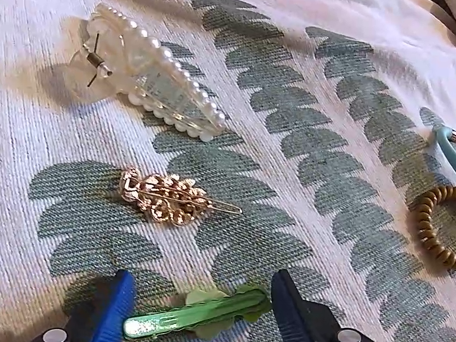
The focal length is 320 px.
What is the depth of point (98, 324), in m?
0.081
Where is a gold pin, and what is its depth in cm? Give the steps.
Pixel: (168, 198)
Endpoints: (119, 189), (242, 212)
Size in pixels = √((242 − 119)² + (212 − 189)²) = 125 px
Real size ≈ 5.5 cm
Depth = focal length × real size ÷ size in pixels = 320 × 5.5 ÷ 125 = 14.1 cm
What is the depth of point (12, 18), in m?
0.159
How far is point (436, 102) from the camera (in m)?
0.205
